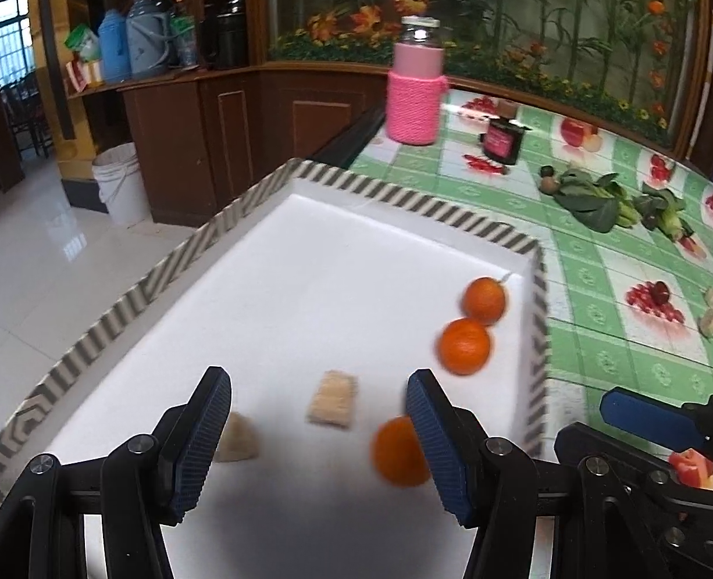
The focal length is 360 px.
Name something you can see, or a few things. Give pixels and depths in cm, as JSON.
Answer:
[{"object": "dark jar", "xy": [501, 139], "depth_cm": 45.0}, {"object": "pink knit-covered jar", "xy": [414, 96], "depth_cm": 42.8}, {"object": "pale wedge", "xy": [238, 439], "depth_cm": 14.8}, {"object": "green checked cloth", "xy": [612, 283], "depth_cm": 29.1}, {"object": "white tray", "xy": [323, 236], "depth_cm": 28.1}]

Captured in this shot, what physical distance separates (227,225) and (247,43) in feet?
4.235

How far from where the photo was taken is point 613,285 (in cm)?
28.9

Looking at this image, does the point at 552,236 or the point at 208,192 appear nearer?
the point at 552,236

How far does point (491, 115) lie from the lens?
55.3 centimetres

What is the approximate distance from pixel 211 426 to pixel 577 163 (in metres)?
0.652

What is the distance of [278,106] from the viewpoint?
127.1 centimetres

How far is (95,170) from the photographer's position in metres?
1.363

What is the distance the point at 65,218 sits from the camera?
1618 millimetres

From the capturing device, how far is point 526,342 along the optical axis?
219mm

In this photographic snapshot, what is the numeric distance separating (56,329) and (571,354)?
1.573 m

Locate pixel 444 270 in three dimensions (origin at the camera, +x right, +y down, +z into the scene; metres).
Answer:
(0.068, -0.014, 0.271)

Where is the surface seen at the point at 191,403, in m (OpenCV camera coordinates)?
(-0.046, 0.032, 0.090)

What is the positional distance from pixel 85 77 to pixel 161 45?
1.758 ft

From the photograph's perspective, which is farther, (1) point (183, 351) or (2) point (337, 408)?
(1) point (183, 351)

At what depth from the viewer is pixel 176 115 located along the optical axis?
1.177 meters

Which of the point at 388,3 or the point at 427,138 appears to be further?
the point at 388,3

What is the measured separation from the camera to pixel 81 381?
0.469ft
